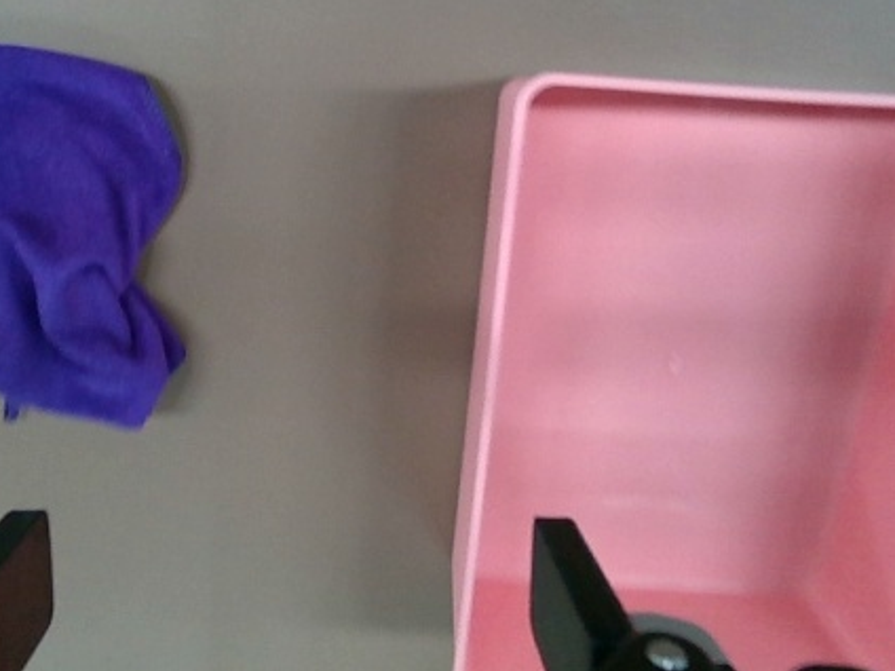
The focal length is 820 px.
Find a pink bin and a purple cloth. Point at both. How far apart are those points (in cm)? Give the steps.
Pink bin: pixel (750, 347), depth ≈ 45.3 cm
Purple cloth: pixel (36, 169), depth ≈ 41.9 cm
Difference in the image plane ≈ 39.6 cm
Depth difference = 45.3 - 41.9 = 3.4 cm
Distance = sqrt(difference in the image plane^2 + depth difference^2) = sqrt(39.6^2 + 3.4^2) = 39.7 cm
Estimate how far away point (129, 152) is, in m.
0.420
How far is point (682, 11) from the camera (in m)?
0.406
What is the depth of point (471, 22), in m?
0.410
